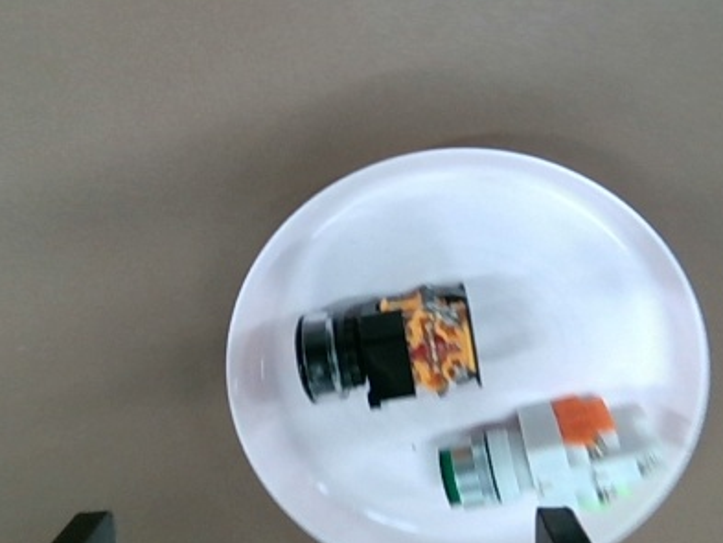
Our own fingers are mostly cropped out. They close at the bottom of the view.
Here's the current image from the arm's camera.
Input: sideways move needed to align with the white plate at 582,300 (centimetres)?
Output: right by 9.3 cm
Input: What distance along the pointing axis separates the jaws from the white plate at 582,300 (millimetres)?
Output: 116 mm
